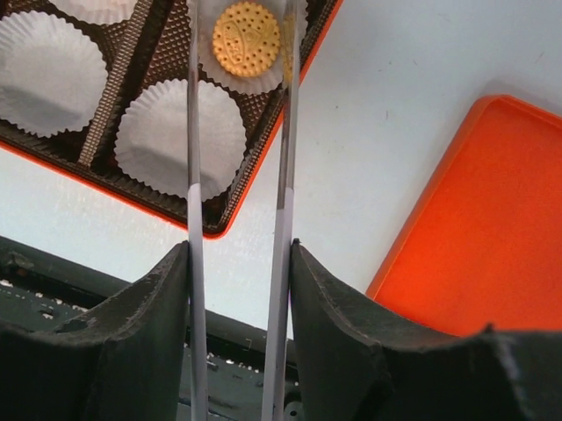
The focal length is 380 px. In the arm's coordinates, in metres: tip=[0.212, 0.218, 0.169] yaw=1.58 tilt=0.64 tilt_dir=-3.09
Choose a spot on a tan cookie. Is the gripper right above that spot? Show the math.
Tan cookie: at (245, 31)
Where the gripper would land: (246, 196)
Error right in the image ≈ -0.002 m
Error up in the image ≈ 0.108 m
Image right, in the arm's axes = (cos(yaw), sin(yaw)) = (cos(1.58), sin(1.58)) = (-0.009, 1.000)
Image up, in the arm's axes = (-sin(yaw), cos(yaw)) = (-1.000, -0.009)
Move = error right × image right + error up × image up = -0.002 × (-0.009, 1.000) + 0.108 × (-1.000, -0.009) = (-0.108, -0.003) m
Target = tip + move = (0.212, 0.218) + (-0.108, -0.003) = (0.104, 0.215) m
Distance to move = √((-0.108)² + (-0.003)²) = 0.108 m
Lined up (within 0.02 m)? 0.108 ≥ 0.02, so no
